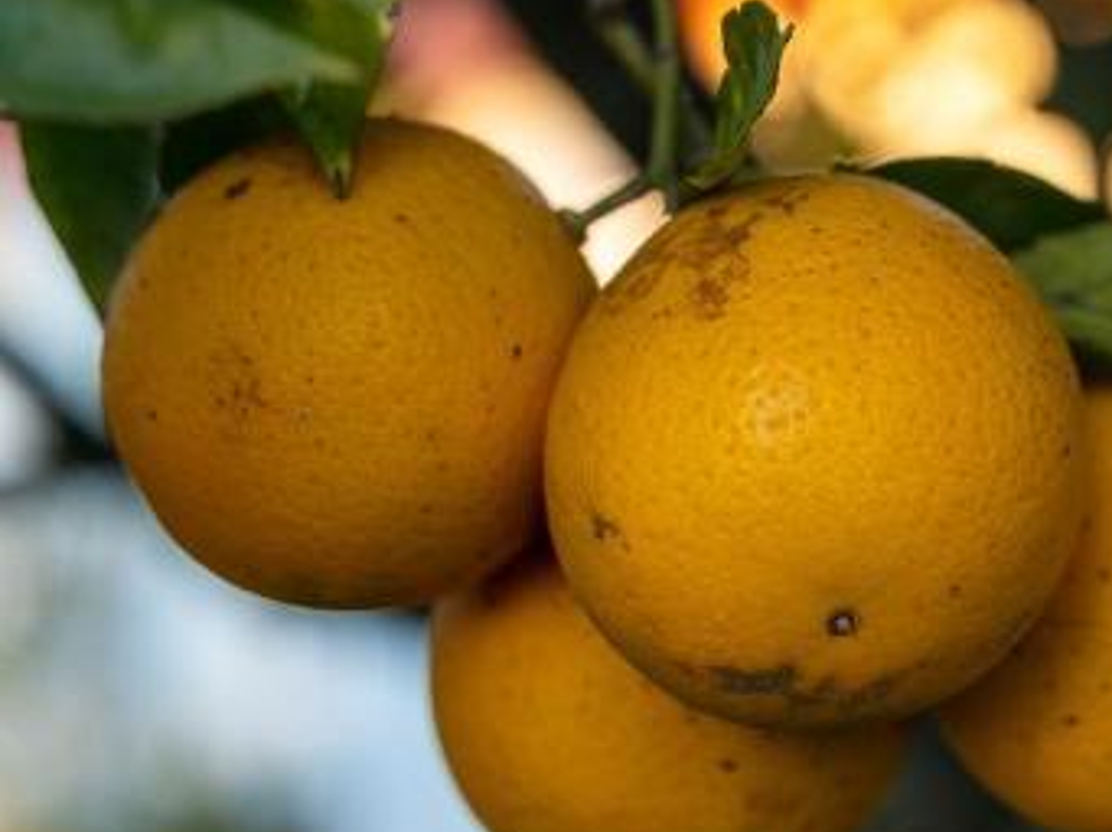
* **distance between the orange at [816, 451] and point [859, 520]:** 1.1cm
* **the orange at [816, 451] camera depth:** 64.1cm
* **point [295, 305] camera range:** 65.5cm
